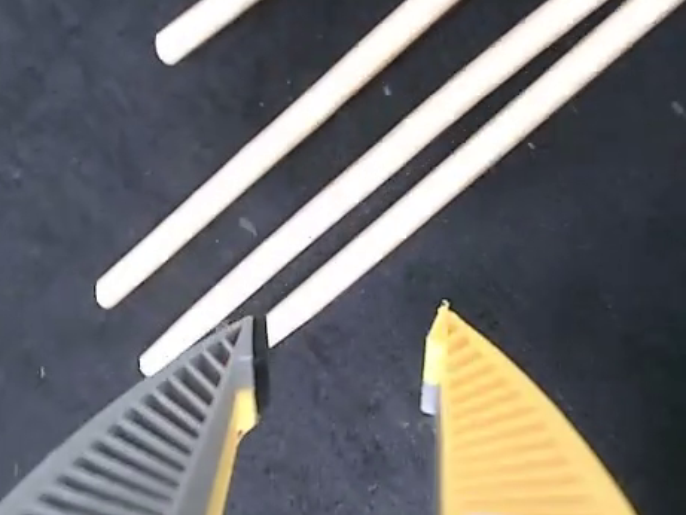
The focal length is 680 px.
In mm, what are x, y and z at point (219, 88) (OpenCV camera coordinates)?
(-26, -35, 137)

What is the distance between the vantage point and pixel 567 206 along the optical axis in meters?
0.142

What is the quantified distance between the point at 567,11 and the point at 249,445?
118mm

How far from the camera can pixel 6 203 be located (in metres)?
0.148

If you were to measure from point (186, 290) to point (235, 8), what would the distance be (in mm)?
62

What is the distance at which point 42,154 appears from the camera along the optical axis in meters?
0.144

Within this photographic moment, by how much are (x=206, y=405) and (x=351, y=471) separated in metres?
0.075

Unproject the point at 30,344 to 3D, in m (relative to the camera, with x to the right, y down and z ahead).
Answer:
(-0.075, 0.021, 0.159)

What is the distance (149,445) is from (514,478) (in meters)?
0.047

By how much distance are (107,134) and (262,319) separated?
5.3 centimetres

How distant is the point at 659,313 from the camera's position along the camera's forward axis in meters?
0.149

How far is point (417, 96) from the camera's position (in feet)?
0.448

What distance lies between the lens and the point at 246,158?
140 millimetres

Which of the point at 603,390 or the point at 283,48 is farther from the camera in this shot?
the point at 603,390

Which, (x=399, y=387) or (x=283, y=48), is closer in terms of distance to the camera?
(x=283, y=48)

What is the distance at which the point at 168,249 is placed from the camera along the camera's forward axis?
0.148 m

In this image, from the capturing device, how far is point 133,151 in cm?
14.2

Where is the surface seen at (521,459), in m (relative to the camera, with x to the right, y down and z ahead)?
(0.023, 0.026, 0.091)

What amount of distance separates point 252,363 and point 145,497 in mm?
34

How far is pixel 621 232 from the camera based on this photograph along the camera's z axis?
144mm

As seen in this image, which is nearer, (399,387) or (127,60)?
(127,60)
